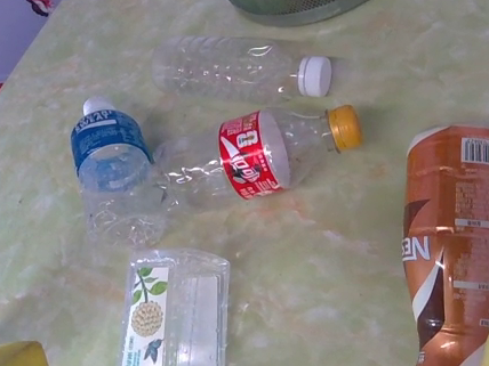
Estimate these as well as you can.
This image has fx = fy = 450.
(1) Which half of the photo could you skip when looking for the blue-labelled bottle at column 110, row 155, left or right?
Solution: right
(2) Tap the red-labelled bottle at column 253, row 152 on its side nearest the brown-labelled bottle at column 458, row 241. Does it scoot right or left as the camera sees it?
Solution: left
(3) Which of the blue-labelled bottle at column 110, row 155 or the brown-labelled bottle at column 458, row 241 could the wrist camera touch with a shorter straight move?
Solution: the brown-labelled bottle
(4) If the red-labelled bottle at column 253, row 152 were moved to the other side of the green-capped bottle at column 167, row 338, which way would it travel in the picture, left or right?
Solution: left
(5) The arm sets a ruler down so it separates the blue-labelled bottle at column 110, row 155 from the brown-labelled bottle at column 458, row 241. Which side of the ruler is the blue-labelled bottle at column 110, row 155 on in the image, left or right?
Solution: left
